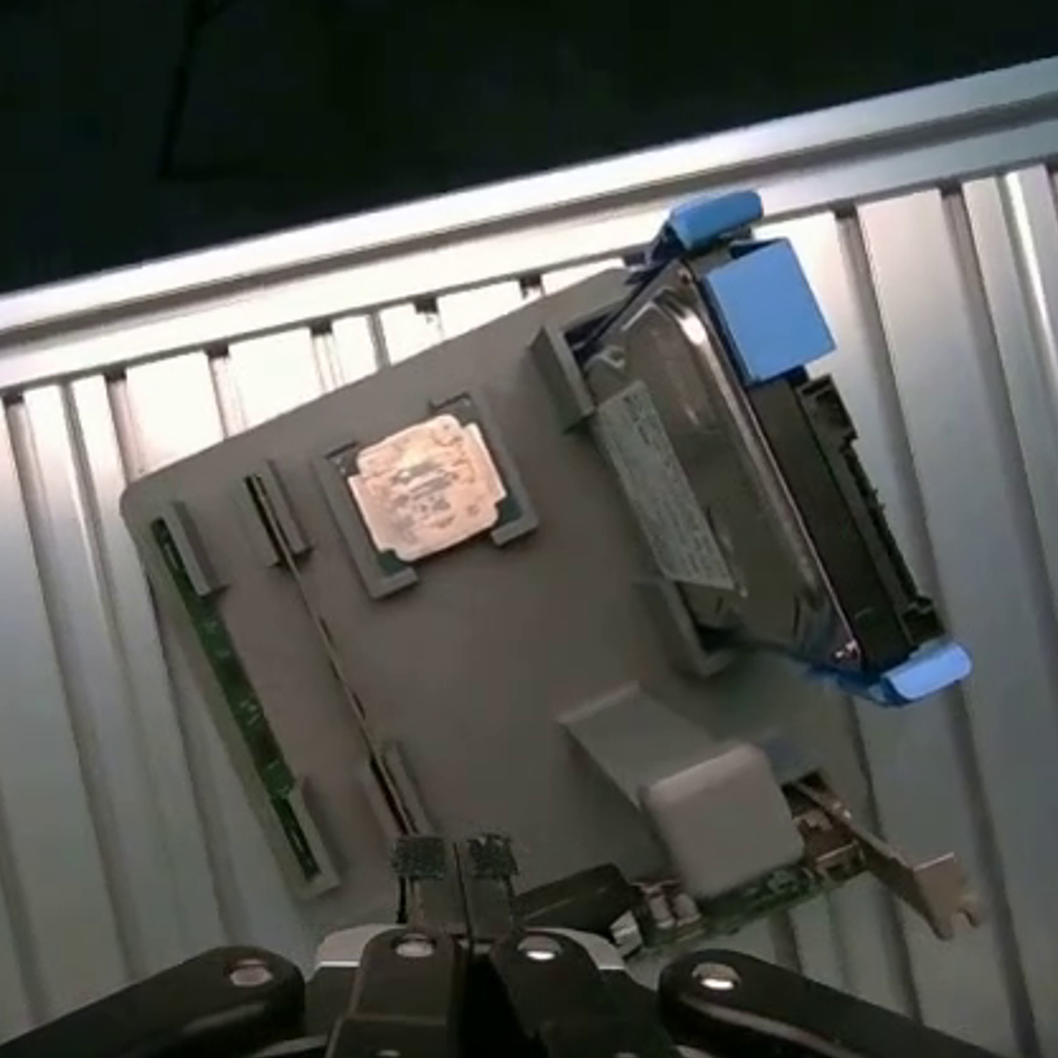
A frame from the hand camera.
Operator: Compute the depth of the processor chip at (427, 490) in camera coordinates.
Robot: 35.0 centimetres
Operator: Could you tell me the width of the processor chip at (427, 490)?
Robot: 5.0 centimetres
